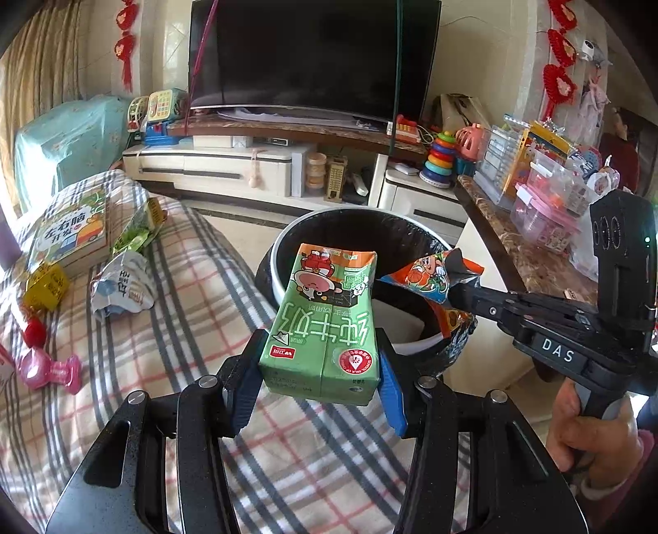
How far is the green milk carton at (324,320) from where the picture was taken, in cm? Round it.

About 11 cm.

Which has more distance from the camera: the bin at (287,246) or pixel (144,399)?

The bin at (287,246).

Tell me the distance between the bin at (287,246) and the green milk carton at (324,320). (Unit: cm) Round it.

About 17 cm.

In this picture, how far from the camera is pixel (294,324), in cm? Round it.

About 11 cm.

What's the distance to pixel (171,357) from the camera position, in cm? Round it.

About 17 cm.

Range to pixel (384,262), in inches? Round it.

About 14 in.

